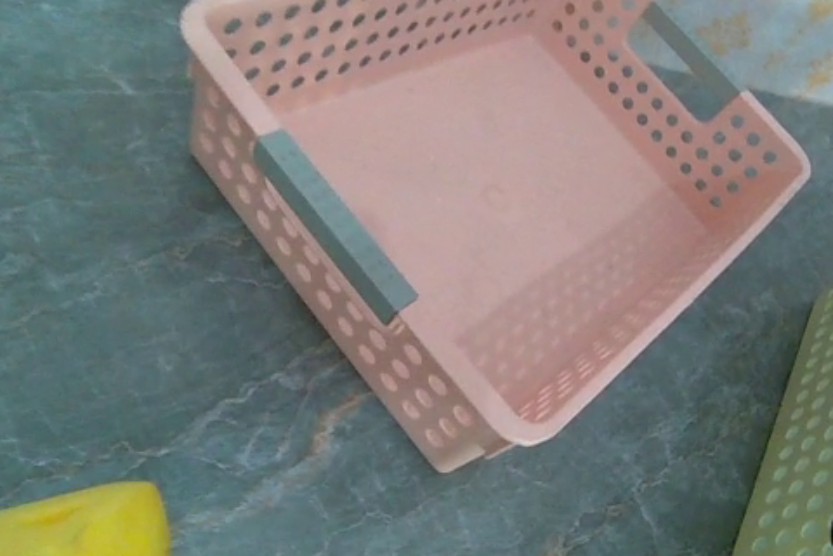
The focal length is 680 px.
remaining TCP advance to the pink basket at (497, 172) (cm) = 31.2
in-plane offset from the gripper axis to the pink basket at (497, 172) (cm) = 0.1 left, 5.6 down
